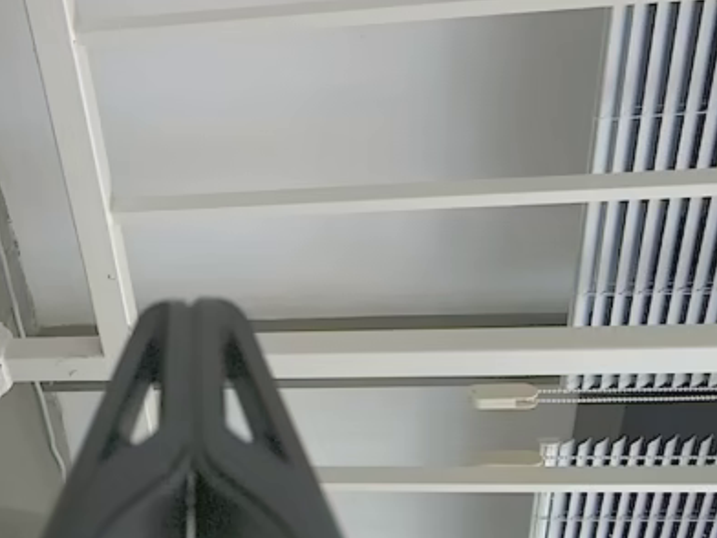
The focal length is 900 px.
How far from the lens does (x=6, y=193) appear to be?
1058mm

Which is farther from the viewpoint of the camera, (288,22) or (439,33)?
(439,33)

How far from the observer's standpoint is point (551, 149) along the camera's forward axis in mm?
1115

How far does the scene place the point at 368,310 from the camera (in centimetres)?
119.6

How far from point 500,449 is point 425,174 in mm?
364

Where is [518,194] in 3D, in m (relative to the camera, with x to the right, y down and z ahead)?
(0.142, -0.068, 0.878)

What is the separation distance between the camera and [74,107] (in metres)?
0.788

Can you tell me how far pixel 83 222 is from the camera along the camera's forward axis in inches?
33.93

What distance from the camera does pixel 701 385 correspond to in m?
1.108

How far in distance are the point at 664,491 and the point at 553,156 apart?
431 millimetres

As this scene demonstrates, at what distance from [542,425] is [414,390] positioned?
0.169 metres

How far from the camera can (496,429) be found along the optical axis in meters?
1.193

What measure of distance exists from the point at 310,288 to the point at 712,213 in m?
0.462

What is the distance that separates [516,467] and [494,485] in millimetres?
39

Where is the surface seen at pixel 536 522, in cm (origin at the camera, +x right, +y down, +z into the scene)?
(22.0, 32.3, 121.1)

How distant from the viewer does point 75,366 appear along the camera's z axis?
975 millimetres

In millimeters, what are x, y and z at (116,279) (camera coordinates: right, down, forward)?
(-248, 10, 901)

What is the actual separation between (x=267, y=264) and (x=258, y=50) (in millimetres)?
278

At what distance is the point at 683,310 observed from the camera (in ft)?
3.372
